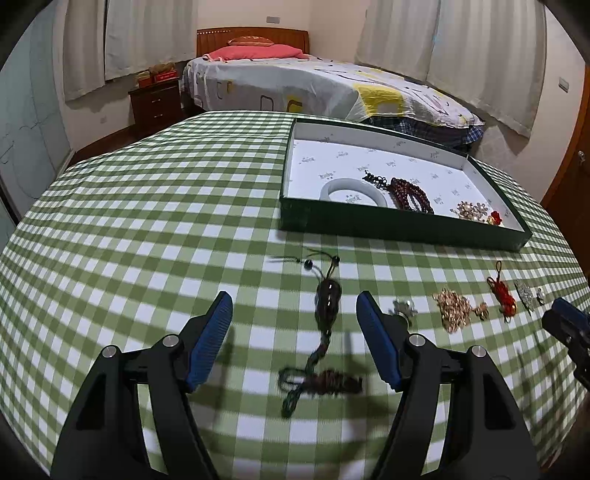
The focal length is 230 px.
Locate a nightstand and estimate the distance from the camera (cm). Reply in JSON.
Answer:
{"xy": [157, 101], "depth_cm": 141.4}

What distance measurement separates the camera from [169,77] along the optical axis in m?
1.368

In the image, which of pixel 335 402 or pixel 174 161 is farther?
pixel 174 161

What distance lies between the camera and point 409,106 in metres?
0.579

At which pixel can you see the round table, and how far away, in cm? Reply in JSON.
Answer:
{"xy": [129, 221], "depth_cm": 18.9}

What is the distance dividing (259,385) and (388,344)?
78mm

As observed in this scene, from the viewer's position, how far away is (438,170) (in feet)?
1.032

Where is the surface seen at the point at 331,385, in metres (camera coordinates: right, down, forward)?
(0.020, 0.081, 0.106)

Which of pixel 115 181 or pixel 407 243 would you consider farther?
pixel 115 181

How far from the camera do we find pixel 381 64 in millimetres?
1466

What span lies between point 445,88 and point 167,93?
2246 mm

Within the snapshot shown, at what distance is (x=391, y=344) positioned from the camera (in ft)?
0.244

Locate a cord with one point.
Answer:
[328, 295]

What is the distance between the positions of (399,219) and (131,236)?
0.243 meters

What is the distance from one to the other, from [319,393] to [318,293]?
0.064 m

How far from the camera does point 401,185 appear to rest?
246mm

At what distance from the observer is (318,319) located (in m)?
0.141

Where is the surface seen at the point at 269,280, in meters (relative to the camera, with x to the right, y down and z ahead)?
(-0.019, 0.030, 0.159)

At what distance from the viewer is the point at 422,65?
1197 mm

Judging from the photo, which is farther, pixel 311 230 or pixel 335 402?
pixel 311 230
